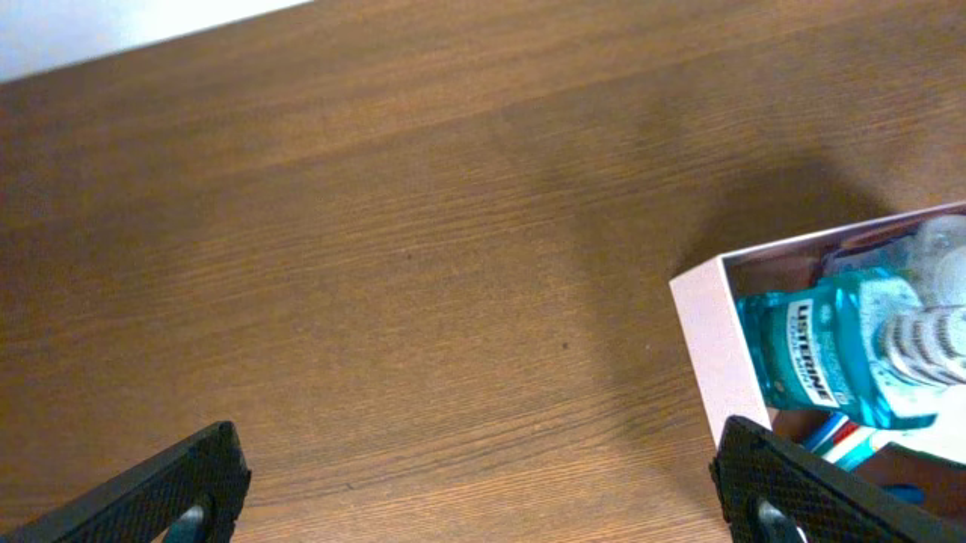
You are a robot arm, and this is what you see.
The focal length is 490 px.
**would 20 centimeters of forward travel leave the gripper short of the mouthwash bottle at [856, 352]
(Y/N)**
N

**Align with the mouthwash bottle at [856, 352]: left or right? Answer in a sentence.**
Aligning the TCP with the mouthwash bottle at [856, 352] requires a shift to the right.

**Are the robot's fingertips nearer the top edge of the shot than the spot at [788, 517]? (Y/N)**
Y.

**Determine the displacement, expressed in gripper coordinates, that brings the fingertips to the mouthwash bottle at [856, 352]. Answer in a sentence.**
In the end effector's own frame, reaching the mouthwash bottle at [856, 352] takes a move of 17.4 centimeters to the right, 6.0 centimeters down and 11.6 centimeters forward.

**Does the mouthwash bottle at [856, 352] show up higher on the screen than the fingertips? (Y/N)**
Y.

